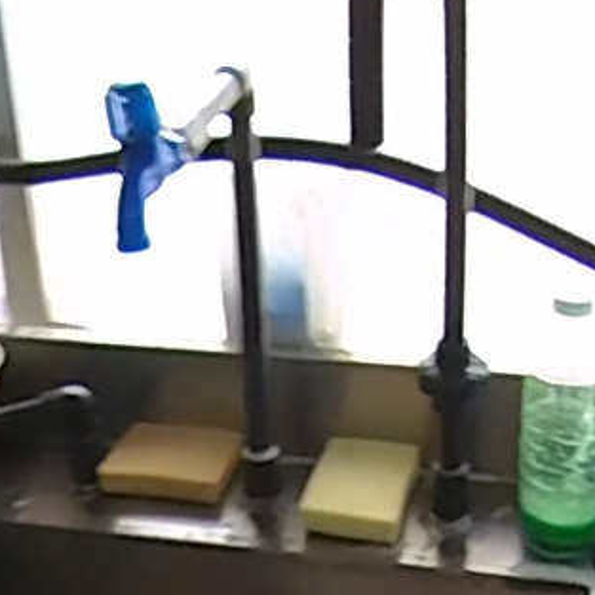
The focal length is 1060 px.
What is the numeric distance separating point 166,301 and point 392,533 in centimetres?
33.1

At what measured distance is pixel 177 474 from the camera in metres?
0.861

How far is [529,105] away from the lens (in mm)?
1240

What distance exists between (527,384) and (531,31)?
0.563 m

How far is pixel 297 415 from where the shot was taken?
0.931 meters

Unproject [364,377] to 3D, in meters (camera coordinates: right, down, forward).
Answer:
(0.056, 0.066, 0.887)

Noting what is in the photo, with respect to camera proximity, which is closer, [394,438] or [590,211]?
[394,438]

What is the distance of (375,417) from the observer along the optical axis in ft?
2.977

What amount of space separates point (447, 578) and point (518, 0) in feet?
2.325

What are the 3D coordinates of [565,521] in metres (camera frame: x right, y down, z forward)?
(0.199, 0.166, 0.785)

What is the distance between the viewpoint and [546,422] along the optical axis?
776 mm

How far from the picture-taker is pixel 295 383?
918mm

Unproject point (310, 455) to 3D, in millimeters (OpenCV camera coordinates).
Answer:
(12, 133, 911)

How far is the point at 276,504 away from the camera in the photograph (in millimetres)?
848

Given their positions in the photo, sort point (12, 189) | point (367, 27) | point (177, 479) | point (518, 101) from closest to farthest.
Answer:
1. point (367, 27)
2. point (177, 479)
3. point (12, 189)
4. point (518, 101)

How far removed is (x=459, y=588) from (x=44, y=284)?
0.498 meters

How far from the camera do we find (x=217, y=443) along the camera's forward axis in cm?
88.6

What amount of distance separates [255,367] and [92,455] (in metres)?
0.182

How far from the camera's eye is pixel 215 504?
2.803ft

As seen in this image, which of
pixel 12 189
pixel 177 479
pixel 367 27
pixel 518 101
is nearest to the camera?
pixel 367 27

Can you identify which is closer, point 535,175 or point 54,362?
point 54,362

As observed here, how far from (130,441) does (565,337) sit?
37.1cm
